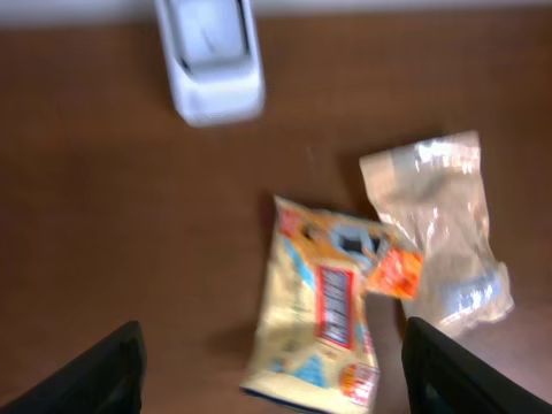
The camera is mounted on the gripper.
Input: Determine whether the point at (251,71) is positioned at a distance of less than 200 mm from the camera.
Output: no
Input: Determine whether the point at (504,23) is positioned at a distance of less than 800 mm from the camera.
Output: yes
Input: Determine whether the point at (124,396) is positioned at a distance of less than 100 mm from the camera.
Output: yes
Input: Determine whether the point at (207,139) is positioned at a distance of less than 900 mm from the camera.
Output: yes
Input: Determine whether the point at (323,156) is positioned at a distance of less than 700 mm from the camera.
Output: yes
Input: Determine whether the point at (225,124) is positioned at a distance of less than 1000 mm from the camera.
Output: yes
